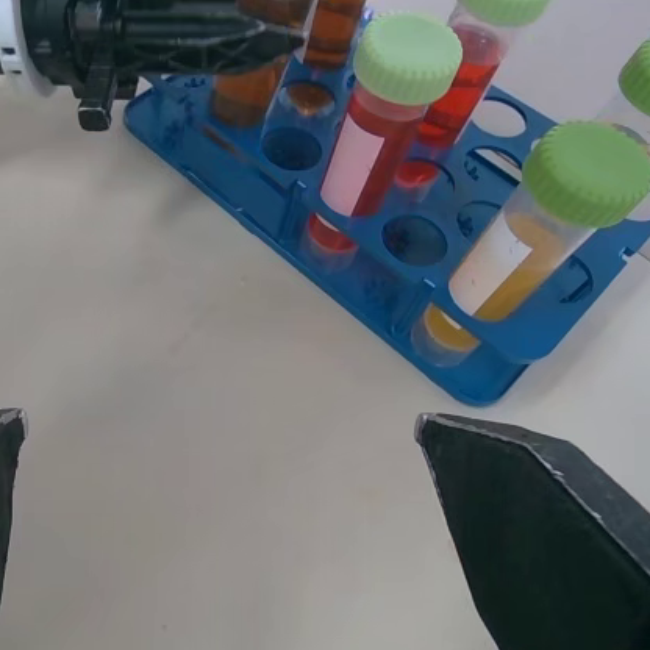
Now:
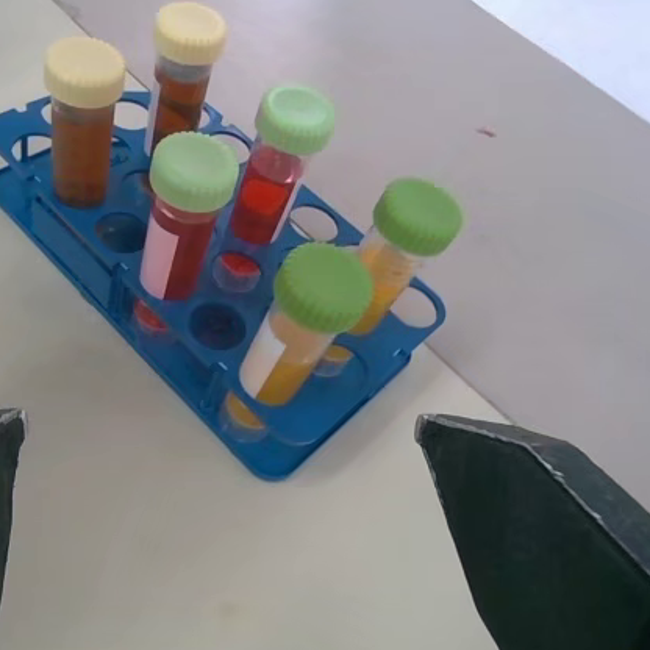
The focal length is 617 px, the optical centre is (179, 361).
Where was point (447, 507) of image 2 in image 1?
on the gripper
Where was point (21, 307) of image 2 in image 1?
[181, 242]
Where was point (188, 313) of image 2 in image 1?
[380, 228]
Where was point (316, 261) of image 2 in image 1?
[580, 140]
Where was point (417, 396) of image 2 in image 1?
[623, 304]
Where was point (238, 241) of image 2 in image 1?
[419, 145]
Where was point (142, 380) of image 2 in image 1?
[322, 309]
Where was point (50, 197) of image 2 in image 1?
[207, 118]
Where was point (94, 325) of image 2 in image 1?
[260, 255]
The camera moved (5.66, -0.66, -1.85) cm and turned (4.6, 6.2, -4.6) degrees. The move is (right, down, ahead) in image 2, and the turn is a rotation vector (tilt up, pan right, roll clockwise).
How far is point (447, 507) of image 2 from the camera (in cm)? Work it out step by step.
Match in image 1: it moves with the camera, so can't triangulate
Depth ≈ 9.4 cm
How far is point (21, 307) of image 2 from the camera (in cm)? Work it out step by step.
Match in image 1: (181, 242)
Lens distortion: small
With the camera's turn undone = (181, 242) rotated by (-4.6, -6.2, 4.6) degrees = (122, 290)
Disparity in x = 122 - 21 = 101 px
Pixels from centre = 122 - 179 = -57 px
Depth = (focal length × move right - pixels from centre × move ahead) / disparity = (617 × 5.66 - (-57) × (-1.85)) / 101 = (3492.22 - 105.45) / 101 = 3386.77 / 101 = 33.5 cm
